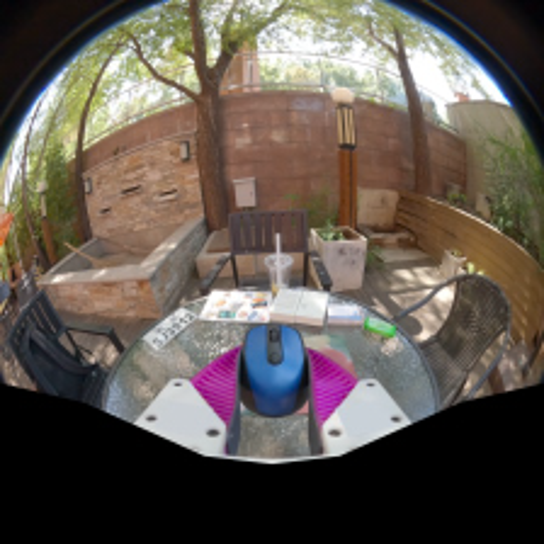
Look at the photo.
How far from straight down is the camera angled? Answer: 61 degrees
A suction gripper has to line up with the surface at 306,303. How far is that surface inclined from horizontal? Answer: 1 degree
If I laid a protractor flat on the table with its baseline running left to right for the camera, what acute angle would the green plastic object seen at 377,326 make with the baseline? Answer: 37 degrees
